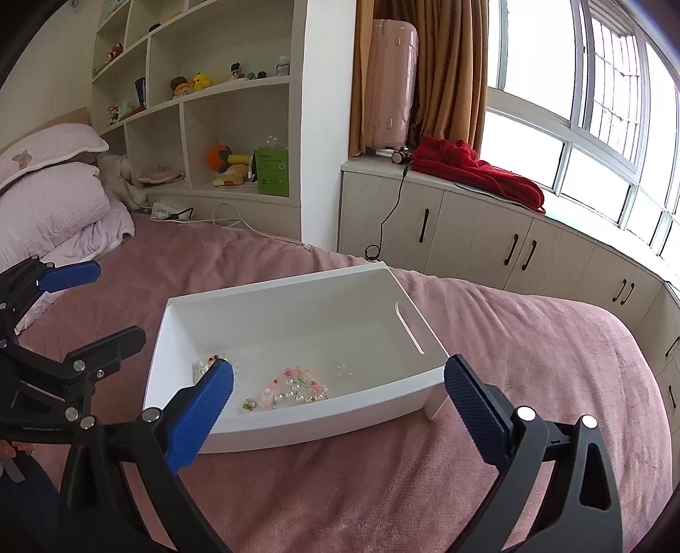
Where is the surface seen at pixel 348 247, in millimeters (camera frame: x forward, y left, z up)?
(1015, -35, 114)

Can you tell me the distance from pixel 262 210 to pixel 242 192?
0.08 m

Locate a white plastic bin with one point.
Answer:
(322,411)

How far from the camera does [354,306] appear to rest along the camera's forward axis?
1.155 ft

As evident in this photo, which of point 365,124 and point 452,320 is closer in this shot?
point 452,320

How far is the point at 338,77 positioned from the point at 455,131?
1.954 ft

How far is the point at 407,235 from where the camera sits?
0.92m

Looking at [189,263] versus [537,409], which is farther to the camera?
[189,263]

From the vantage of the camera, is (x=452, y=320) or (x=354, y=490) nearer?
(x=354, y=490)

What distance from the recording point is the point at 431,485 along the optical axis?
0.628ft

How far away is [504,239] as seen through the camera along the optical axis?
79.7 cm

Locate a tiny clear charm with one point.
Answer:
[341,371]

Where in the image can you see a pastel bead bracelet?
(293, 385)

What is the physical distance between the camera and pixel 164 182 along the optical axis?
0.76m

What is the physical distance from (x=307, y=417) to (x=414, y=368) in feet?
0.51

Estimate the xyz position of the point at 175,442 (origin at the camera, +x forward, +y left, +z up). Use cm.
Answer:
(5.7, 5.1, -5.1)

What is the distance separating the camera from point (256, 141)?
67.5 cm

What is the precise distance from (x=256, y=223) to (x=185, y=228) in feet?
0.65

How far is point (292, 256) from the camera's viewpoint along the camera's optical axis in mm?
512

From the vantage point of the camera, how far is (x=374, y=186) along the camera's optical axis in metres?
0.85
